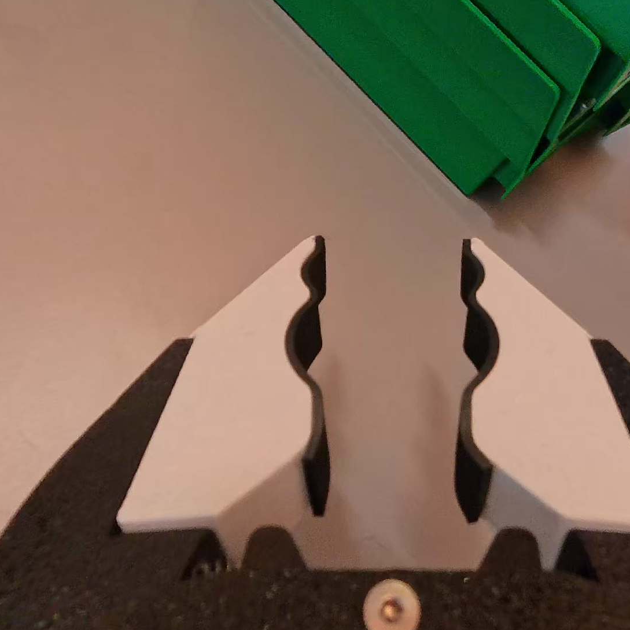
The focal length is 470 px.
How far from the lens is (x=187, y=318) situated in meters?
0.236

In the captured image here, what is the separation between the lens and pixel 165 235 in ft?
0.814

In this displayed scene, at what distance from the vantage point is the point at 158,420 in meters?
0.083

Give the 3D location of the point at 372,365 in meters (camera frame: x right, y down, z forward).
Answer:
(0.032, 0.026, 0.243)

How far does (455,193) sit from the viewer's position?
0.960ft

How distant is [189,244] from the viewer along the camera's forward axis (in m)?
0.249

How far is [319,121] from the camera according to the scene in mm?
291

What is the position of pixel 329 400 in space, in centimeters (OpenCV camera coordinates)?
(1.0, 4.1, 23.3)

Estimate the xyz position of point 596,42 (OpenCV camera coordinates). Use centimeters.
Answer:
(11.7, -11.3, 17.0)

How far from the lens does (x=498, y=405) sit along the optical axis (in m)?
0.076

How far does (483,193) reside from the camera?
0.976 ft

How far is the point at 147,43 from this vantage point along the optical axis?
0.286 metres
